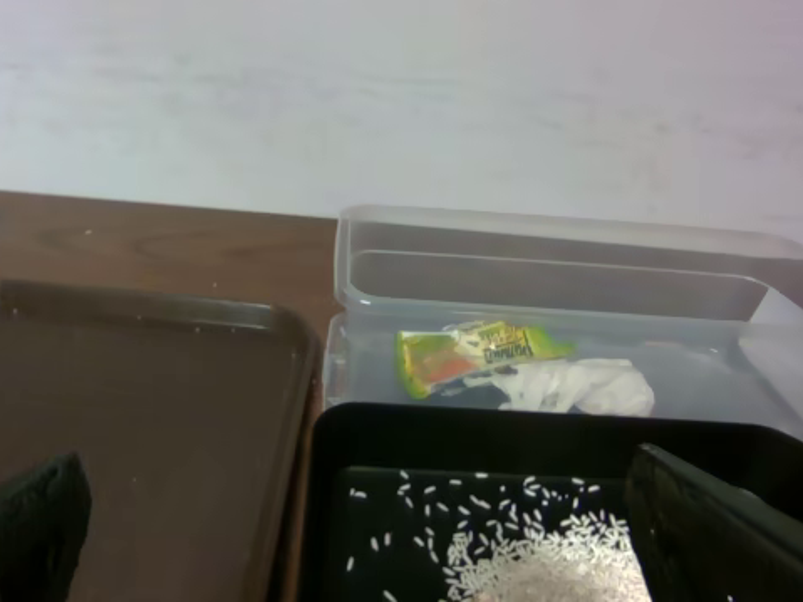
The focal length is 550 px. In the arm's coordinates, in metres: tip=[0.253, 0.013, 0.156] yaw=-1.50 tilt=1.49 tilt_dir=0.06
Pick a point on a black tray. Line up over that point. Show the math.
Black tray: pixel (445, 443)
Spot straight below the gripper: below the picture
Offset right in the picture ~ 0.062 m
Offset up in the picture ~ 0.161 m
Picture right, in the arm's axes = (cos(yaw), sin(yaw)) = (cos(-1.50), sin(-1.50)) = (0.071, -0.997)
Picture up, in the arm's axes = (-sin(yaw), cos(yaw)) = (0.997, 0.071)
Move = offset right * picture right + offset up * picture up = 0.062 * (0.071, -0.997) + 0.161 * (0.997, 0.071) = (0.165, -0.050) m
Target = tip + move = (0.253, 0.013) + (0.165, -0.050) = (0.418, -0.037) m
Distance to move = sqrt(0.165**2 + (-0.050)**2) = 0.172 m
Lined up already (within 0.02 m)? 0.172 >= 0.02, so no
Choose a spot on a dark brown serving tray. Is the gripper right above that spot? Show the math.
Dark brown serving tray: pixel (27, 373)
Spot straight below the gripper: below the picture
Offset right in the picture ~ -0.208 m
Offset up in the picture ~ 0.224 m
Picture right, in the arm's axes = (cos(yaw), sin(yaw)) = (cos(-1.50), sin(-1.50)) = (0.071, -0.997)
Picture up, in the arm's axes = (-sin(yaw), cos(yaw)) = (0.997, 0.071)
Move = offset right * picture right + offset up * picture up = -0.208 * (0.071, -0.997) + 0.224 * (0.997, 0.071) = (0.209, 0.223) m
Target = tip + move = (0.253, 0.013) + (0.209, 0.223) = (0.462, 0.236) m
Distance to move = sqrt(0.209**2 + 0.223**2) = 0.306 m
Lined up (within 0.02 m)? 0.306 >= 0.02, so no
